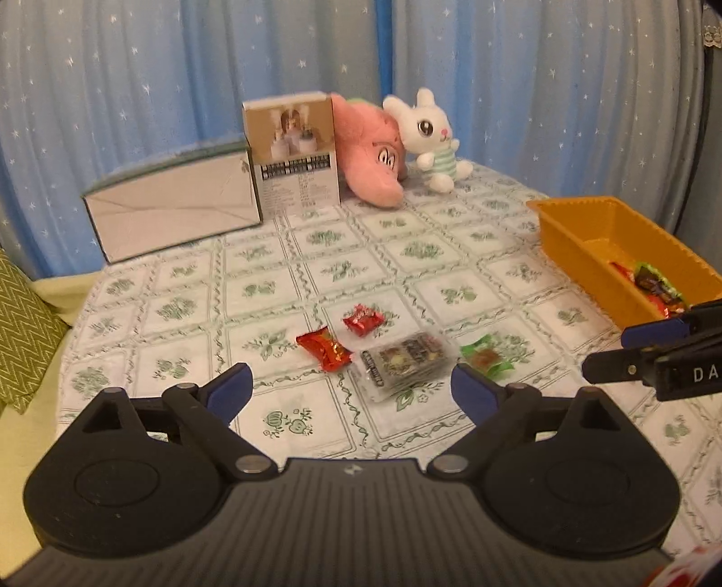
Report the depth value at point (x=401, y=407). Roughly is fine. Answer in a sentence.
The camera sees point (x=401, y=407) at a depth of 247 mm.
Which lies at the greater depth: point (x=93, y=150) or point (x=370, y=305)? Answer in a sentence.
From the camera's viewpoint, the farther of point (x=93, y=150) and point (x=370, y=305) is point (x=93, y=150).
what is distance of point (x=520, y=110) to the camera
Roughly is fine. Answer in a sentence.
Seen from the camera, point (x=520, y=110) lies at a depth of 746 mm.
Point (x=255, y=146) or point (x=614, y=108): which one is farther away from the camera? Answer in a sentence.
Of the pair point (x=255, y=146) and point (x=614, y=108), the one farther out is point (x=614, y=108).
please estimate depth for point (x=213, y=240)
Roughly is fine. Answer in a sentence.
The estimated depth of point (x=213, y=240) from the camera is 477 mm.
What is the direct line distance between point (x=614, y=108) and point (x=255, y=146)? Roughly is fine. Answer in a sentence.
The 3D distance between point (x=614, y=108) and point (x=255, y=146) comes to 1086 mm.
